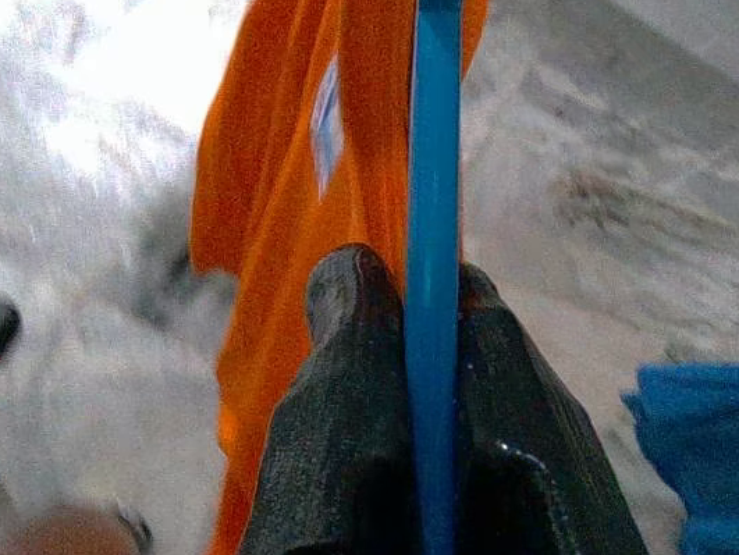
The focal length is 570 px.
Camera distance of the spot at pixel (157, 271), in mm? Tell me briefly.
Around 780mm.
Tell me which of the spot at pixel (152, 399) and the spot at pixel (454, 132) is more distant from the lens. Tell me briefly.
The spot at pixel (152, 399), I'd say.
Taking 500mm as the threshold, is the spot at pixel (660, 175) beyond it from the camera? Return a boolean.
True
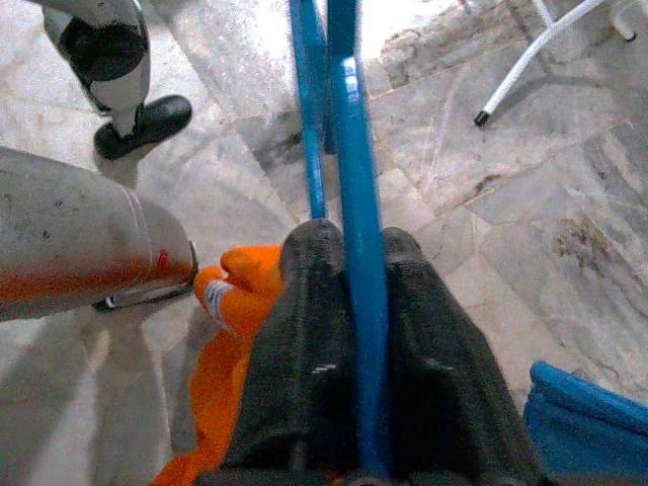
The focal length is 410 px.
Camera distance of the spot at pixel (558, 273), in mm? Tell me briefly.
Around 986mm.
Tell me which of the spot at pixel (116, 39) and the spot at pixel (423, 193) is more distant from the lens. Tell me briefly.
The spot at pixel (423, 193), I'd say.
Taking 1000mm as the threshold, is the spot at pixel (246, 149) beyond it from the camera? Return a boolean.
False
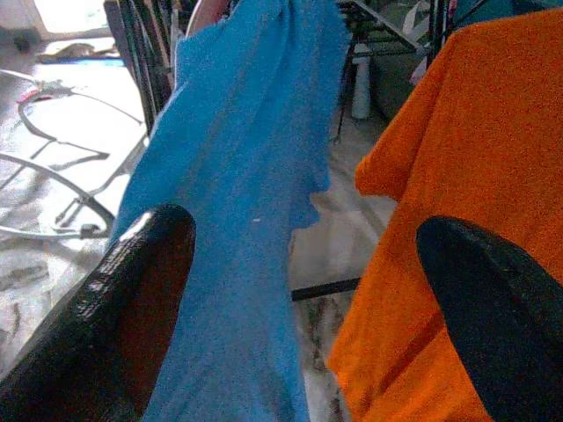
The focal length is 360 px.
Camera distance of the spot at pixel (140, 342), in mm? Tell me briefly.
Around 70mm.
Tell me which of the spot at pixel (309, 313) and the spot at pixel (527, 371) is more distant from the lens. Tell me briefly.
The spot at pixel (309, 313), I'd say.
Taking 430mm as the threshold, is the spot at pixel (433, 34) beyond it from the camera? Return a boolean.
True
